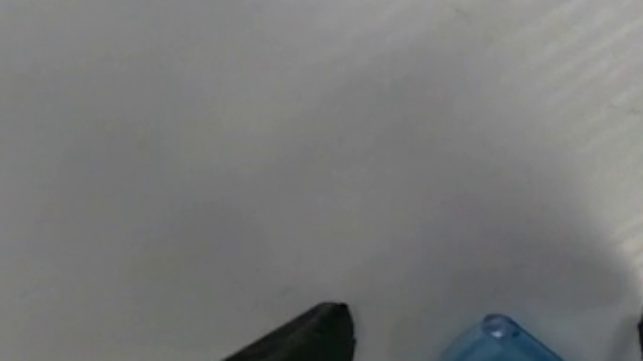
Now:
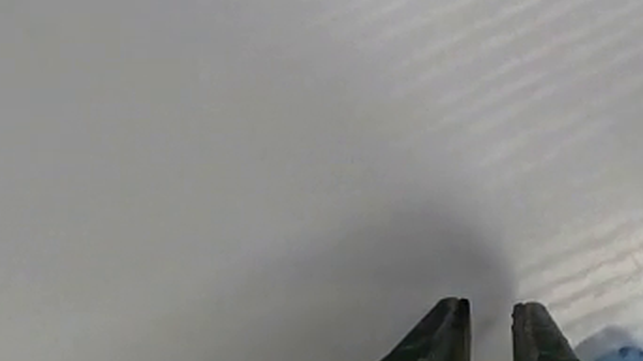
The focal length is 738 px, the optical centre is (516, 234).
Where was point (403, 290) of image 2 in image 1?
[146, 86]
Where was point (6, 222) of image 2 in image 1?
out of view
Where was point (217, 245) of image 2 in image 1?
out of view
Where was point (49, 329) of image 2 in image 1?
out of view
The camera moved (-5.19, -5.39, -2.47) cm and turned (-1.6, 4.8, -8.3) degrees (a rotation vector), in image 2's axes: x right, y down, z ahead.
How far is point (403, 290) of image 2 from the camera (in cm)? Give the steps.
In image 1: (146, 86)
Lens distortion: small
Without the rotation = (146, 86) rotated by (1.6, -4.8, 8.3) degrees = (91, -2)
Parallax in x = 91 - 403 = -312 px
Pixels from centre = 91 - 516 = -425 px
Depth = (focal length · move right - pixels from centre · move ahead) / parallax = (738 · (-5.19) - (-425) · (-2.47)) / (-312) = (-3830.22 - 1049.75) / (-312) = -4879.97 / (-312) = 15.6 cm
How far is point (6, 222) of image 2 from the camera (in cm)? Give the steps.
In image 1: out of view, so can't triangulate
Depth by eye ≈ 14.0 cm
